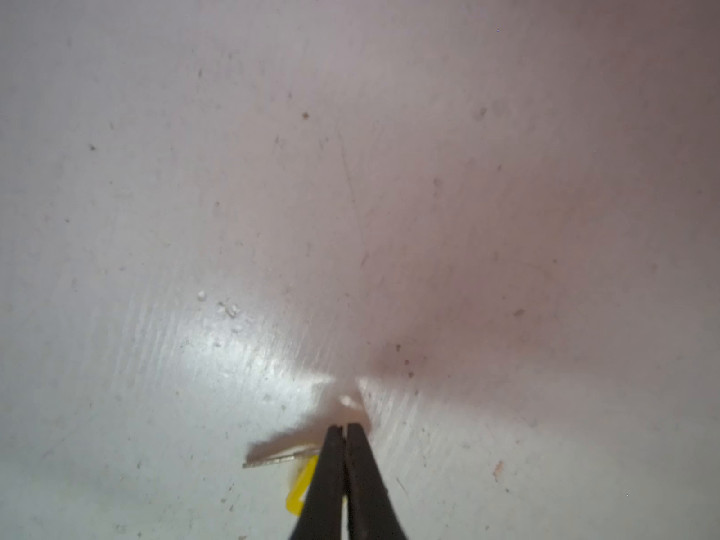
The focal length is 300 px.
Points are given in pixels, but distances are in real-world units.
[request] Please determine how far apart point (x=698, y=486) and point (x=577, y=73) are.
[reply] Looks like 155 mm.
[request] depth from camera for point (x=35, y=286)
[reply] Somewhere near 101 mm.
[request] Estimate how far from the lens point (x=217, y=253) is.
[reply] Its depth is about 101 mm.
